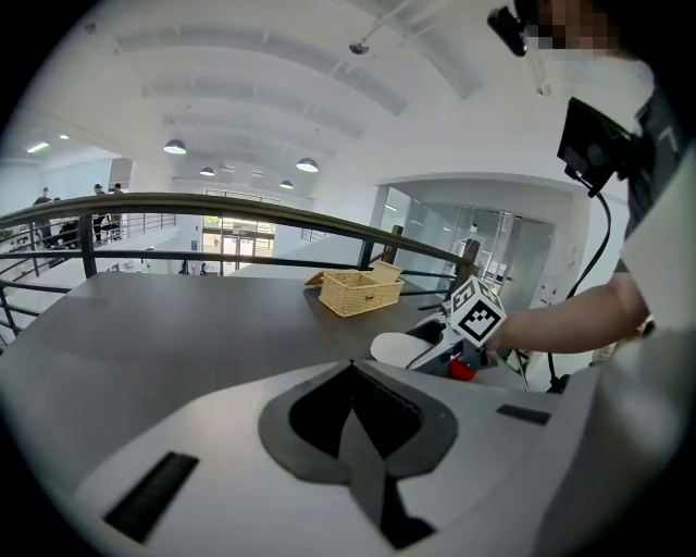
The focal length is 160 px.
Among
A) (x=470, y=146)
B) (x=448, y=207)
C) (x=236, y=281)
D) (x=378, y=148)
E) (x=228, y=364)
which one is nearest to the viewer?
(x=228, y=364)

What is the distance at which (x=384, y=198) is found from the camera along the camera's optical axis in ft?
11.992

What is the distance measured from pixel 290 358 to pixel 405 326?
34.1cm

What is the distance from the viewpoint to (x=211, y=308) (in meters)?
0.347

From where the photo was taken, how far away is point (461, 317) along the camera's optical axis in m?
0.209

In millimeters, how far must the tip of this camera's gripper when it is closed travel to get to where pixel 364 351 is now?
254

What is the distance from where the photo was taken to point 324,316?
44.5 centimetres

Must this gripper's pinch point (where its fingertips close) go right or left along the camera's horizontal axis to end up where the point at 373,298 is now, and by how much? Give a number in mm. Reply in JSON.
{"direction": "right", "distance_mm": 76}

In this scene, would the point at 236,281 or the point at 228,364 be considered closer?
the point at 228,364

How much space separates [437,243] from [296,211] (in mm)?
4517

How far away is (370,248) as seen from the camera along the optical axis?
3.013ft

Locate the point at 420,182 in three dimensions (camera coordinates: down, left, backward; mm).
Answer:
(-2037, -1520, -2939)

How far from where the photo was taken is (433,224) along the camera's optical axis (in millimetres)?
4242

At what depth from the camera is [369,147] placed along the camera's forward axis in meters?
3.302

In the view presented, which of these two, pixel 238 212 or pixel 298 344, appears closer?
pixel 298 344

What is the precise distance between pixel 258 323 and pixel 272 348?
89mm

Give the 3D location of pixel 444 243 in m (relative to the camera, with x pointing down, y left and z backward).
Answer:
(-1.005, -2.633, -4.005)

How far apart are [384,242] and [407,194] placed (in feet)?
13.254

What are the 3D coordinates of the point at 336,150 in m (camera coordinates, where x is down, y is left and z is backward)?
(-4.102, 0.331, -4.382)

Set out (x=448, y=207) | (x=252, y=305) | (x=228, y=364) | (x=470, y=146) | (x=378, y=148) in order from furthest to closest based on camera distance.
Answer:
(x=448, y=207) > (x=378, y=148) > (x=470, y=146) > (x=252, y=305) > (x=228, y=364)

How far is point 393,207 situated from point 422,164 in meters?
2.110

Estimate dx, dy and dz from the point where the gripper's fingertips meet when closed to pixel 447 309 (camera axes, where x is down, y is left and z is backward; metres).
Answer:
(0.000, -0.174, -0.157)

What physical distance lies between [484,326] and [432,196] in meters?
4.518

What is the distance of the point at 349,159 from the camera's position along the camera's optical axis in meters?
4.039

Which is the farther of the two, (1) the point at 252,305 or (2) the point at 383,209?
(2) the point at 383,209

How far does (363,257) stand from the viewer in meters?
0.919

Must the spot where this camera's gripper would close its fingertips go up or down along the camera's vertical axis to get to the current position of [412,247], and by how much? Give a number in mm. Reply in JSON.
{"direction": "up", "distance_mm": 287}
